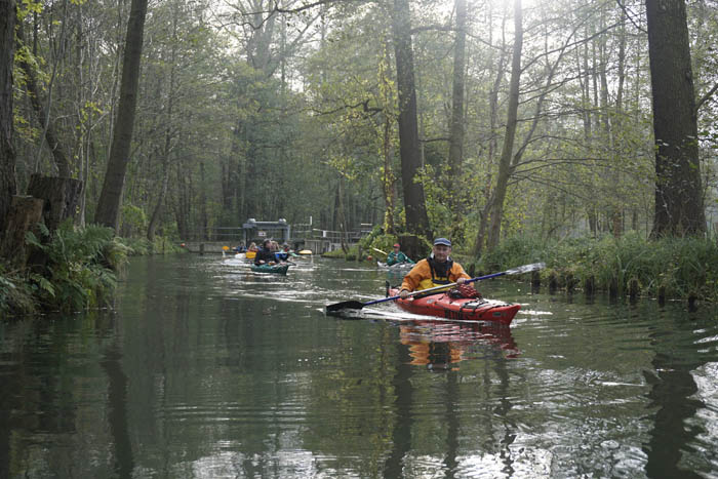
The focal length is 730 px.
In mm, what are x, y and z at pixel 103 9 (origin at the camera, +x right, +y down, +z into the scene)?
(-7198, -6462, 20562)

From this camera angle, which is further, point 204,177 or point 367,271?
point 204,177

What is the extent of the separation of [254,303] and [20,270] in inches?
170

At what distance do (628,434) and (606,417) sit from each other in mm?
367

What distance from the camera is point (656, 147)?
1198 centimetres

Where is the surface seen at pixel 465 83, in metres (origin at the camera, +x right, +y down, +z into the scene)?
(4.19, -6.15, 28.83)

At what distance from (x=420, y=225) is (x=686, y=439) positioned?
1900 cm

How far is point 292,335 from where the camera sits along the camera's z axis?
845 centimetres

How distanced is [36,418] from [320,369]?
7.94ft

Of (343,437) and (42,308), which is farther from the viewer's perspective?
(42,308)

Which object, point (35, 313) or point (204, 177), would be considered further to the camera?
point (204, 177)

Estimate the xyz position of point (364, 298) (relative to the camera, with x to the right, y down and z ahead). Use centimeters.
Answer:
(11, 112, 1379)

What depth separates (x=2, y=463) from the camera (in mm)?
3590

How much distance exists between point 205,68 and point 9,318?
1113 inches

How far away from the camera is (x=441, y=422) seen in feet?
14.4

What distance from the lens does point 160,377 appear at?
5770 mm

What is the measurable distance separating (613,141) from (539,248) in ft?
10.2

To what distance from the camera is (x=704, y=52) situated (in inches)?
790

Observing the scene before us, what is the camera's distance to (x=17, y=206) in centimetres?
891

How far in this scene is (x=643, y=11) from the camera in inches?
643

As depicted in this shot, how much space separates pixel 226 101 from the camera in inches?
1513

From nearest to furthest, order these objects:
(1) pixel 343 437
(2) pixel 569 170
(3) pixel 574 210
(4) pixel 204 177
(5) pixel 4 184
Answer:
(1) pixel 343 437 → (5) pixel 4 184 → (2) pixel 569 170 → (3) pixel 574 210 → (4) pixel 204 177

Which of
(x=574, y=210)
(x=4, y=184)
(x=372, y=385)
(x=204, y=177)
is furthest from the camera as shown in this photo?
(x=204, y=177)
